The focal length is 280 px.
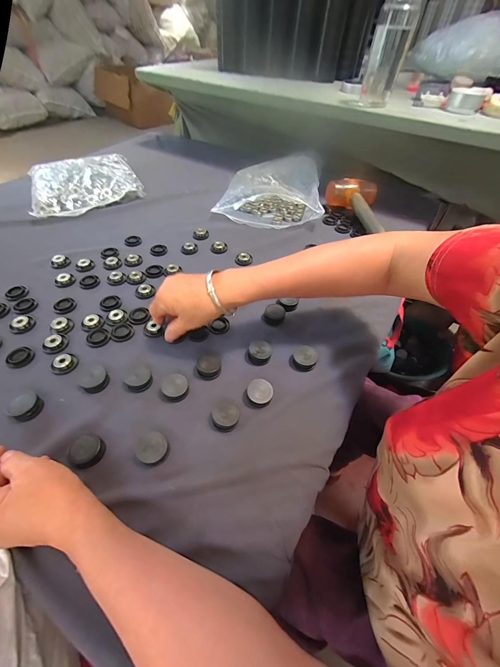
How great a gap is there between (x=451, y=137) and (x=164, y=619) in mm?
824

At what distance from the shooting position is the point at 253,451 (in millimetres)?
313

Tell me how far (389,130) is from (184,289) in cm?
57.3

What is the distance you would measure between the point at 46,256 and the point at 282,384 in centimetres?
51.0

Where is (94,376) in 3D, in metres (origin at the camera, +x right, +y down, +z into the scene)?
(-0.201, 0.055, 0.363)

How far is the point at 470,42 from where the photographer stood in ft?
2.67

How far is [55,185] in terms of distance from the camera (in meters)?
0.65

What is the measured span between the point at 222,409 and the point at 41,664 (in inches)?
11.85

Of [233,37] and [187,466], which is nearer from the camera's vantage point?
[187,466]

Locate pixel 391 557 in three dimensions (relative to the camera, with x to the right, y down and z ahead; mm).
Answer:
(128, 203, 255)

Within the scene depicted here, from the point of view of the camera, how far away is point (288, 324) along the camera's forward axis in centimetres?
45.1

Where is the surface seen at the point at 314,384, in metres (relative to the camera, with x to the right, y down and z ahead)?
(0.086, 0.068, 0.379)

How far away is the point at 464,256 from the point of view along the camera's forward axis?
246mm

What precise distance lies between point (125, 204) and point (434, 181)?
735mm

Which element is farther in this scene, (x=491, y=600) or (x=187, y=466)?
(x=187, y=466)

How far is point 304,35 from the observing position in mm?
699

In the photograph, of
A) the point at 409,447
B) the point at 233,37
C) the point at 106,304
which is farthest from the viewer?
the point at 233,37

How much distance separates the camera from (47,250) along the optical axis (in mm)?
554

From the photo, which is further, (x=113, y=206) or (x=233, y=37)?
(x=233, y=37)

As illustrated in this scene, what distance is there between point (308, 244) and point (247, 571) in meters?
0.53

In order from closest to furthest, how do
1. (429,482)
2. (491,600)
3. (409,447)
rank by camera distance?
(491,600), (429,482), (409,447)

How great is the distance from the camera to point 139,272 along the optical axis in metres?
0.50

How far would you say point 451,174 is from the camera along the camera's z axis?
24.95 inches
